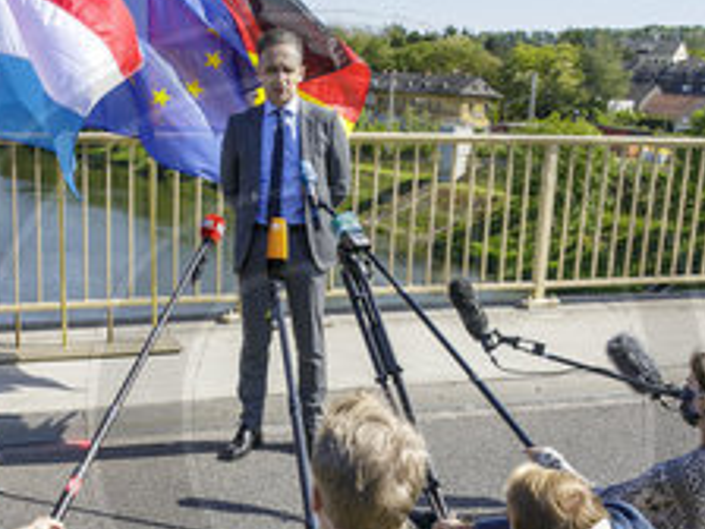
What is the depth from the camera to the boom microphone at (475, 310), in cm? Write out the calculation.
Edge pixels: (454, 278), (490, 350)
Real size across the line of sight ≈ 35.3 cm
Apparent size = √((490 - 454)² + (350 - 278)²) = 80 px
Focal length ≈ 1090 px
Distance from the camera = focal length · real size / apparent size = 1090 · 35.3 / 80 = 481.0 cm
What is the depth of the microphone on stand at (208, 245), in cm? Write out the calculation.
Edge pixels: (216, 213), (192, 287)
Real size across the line of sight ≈ 34.6 cm
Apparent size = √((216 - 192)² + (287 - 213)²) = 78 px
Distance from the camera = focal length · real size / apparent size = 1090 · 34.6 / 78 = 483.5 cm
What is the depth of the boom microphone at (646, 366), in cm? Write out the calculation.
Edge pixels: (617, 333), (671, 397)
Real size across the line of sight ≈ 35.0 cm
Apparent size = √((671 - 617)² + (397 - 333)²) = 84 px
Distance from the camera = focal length · real size / apparent size = 1090 · 35.0 / 84 = 454.2 cm
